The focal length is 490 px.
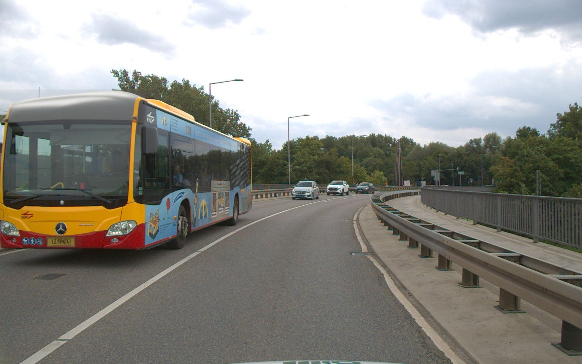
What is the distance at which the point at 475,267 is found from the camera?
5851mm

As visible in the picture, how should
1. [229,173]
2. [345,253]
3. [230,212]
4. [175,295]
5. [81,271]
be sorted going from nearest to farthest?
[175,295]
[81,271]
[345,253]
[230,212]
[229,173]

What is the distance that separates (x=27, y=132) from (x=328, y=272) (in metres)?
6.11

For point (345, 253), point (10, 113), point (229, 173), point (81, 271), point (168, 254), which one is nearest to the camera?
point (81, 271)

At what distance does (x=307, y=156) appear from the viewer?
7984 cm

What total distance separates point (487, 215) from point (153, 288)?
35.5ft

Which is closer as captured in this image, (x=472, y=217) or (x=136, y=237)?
(x=136, y=237)

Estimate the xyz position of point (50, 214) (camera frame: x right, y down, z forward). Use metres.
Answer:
(-4.46, 0.61, 8.90)

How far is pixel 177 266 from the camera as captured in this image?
848 cm

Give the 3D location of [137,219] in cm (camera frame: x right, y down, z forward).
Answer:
(-293, 71, 904)

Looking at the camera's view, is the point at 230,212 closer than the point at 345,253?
No

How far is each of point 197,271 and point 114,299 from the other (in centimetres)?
211

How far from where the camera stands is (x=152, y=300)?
5948 millimetres

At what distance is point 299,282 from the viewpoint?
7342 millimetres

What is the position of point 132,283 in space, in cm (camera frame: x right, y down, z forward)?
(-234, 142, 701)

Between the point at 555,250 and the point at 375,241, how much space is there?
13.5ft

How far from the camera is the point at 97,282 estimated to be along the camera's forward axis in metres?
7.03

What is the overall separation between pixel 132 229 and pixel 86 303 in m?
3.15

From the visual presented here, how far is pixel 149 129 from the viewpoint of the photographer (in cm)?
901

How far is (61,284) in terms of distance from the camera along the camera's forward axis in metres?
6.88

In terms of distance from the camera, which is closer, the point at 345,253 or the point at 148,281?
the point at 148,281

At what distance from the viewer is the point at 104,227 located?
28.8 feet

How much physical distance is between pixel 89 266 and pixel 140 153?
2.52 meters
